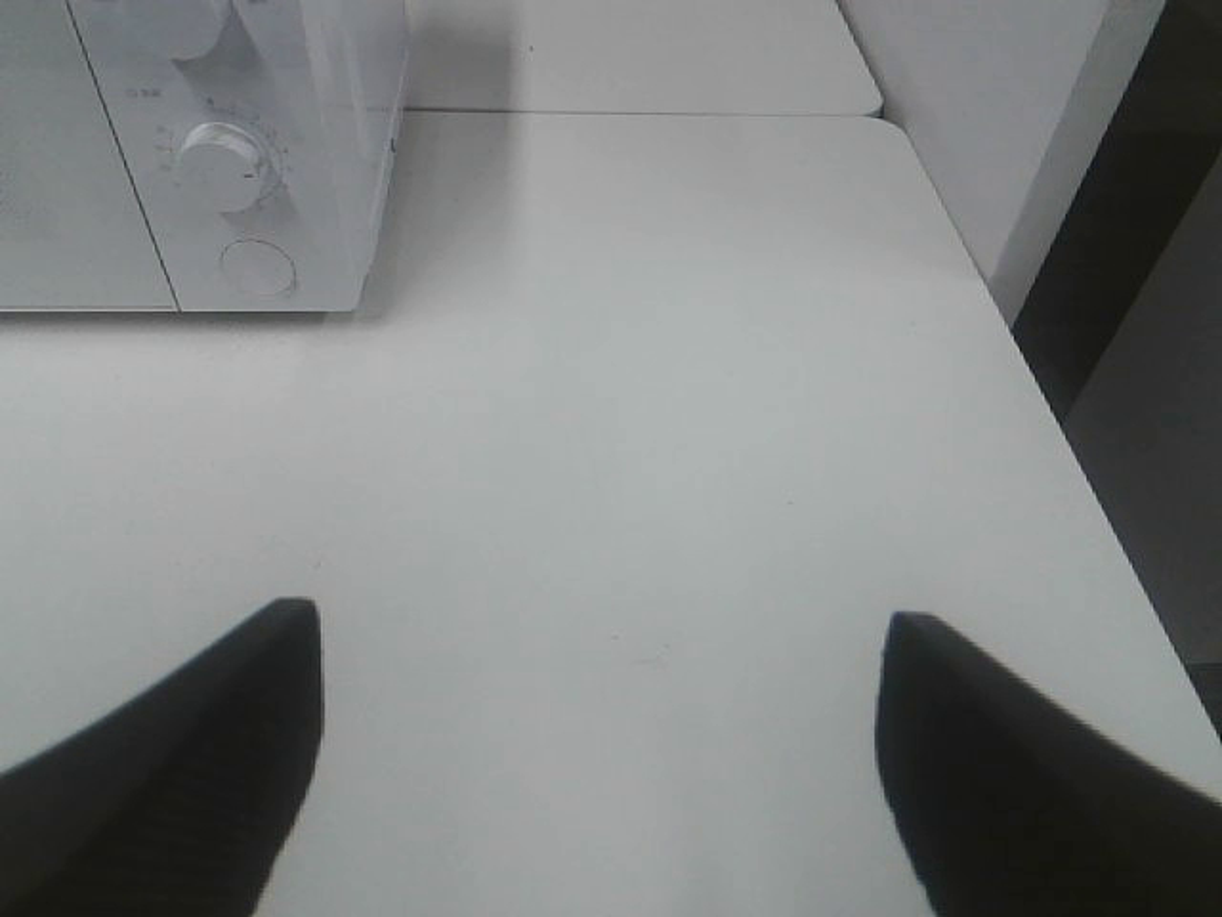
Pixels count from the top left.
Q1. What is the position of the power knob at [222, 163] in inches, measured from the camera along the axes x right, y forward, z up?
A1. [-6.7, 16.5, 4.5]

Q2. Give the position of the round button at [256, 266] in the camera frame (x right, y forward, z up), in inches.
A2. [-6.9, 18.7, 3.1]

